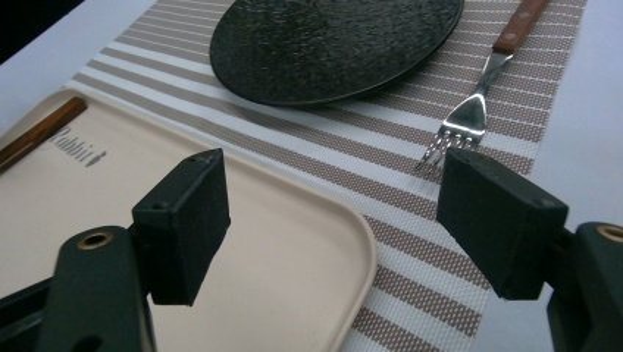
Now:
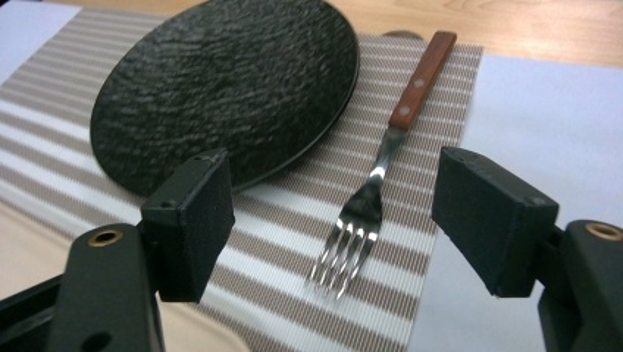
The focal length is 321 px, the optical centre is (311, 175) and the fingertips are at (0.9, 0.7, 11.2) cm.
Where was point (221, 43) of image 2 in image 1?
out of view
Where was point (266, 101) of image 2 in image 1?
[371, 32]
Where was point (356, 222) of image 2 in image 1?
[458, 131]
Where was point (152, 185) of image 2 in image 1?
[268, 95]
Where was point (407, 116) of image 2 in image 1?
[514, 40]
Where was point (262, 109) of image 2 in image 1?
[367, 37]
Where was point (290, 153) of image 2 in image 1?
[387, 76]
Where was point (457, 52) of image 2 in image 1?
out of view
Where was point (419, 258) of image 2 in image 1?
[522, 162]
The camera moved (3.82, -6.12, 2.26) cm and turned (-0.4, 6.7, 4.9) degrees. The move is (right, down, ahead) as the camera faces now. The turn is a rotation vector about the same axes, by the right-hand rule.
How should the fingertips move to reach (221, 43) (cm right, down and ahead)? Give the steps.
Same point in image 1: out of view, so can't triangulate
Depth by eye ≈ 27.5 cm
Right of the camera ≈ -7.8 cm
Down from the camera ≈ -11.5 cm
Offset = (right, down, depth) - fingertips = (-7.8, -11.5, 27.5) - (0.9, 0.7, 11.2) = (-8.7, -12.2, 16.3) cm
Between the fingers? no
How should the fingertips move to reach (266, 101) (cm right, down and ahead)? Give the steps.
Same point in image 1: (371, 32)
Lens distortion: small
With the camera's turn undone = (371, 32) rotated by (0.4, -6.7, -4.9) degrees = (321, 28)
Disparity in y = 28 - 101 = -73 px
Pixels from centre = 28 - 175 = -147 px
Depth = (focal length × move down - pixels from centre × move ahead) / disparity = (321 × (-6.12) - (-147) × 2.26) / (-73) = (-1964.52 - (-332.22)) / (-73) = -1632.3 / (-73) = 22.4 cm
Right of the camera = (x - centre x) × depth / focal length = (266 - 311) × 22.4 / 321 = -3.1 cm
Down from the camera = (y - centre y) × depth / focal length = (101 - 175) × 22.4 / 321 = -5.2 cm
Offset = (right, down, depth) - fingertips = (-3.1, -5.2, 22.4) - (0.9, 0.7, 11.2) = (-4.0, -5.9, 11.2) cm
Between the fingers? no
